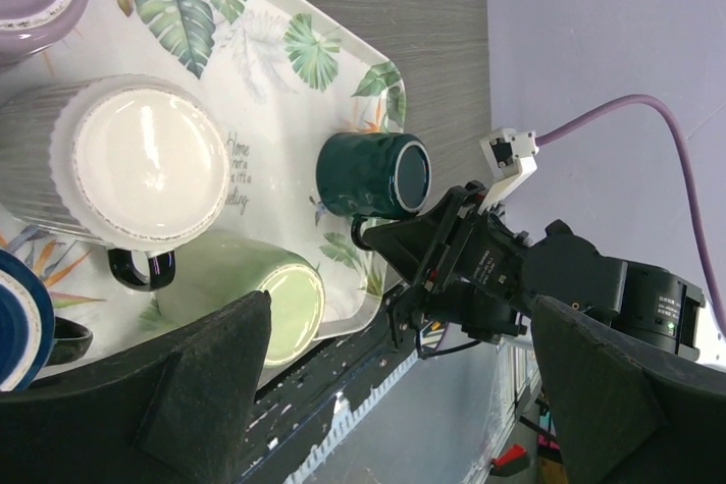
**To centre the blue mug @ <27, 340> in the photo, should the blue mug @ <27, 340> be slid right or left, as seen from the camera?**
right

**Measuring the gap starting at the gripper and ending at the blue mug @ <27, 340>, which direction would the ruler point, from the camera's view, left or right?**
left

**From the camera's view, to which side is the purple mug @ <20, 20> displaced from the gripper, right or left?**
left

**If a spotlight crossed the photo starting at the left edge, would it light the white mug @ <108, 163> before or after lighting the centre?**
before

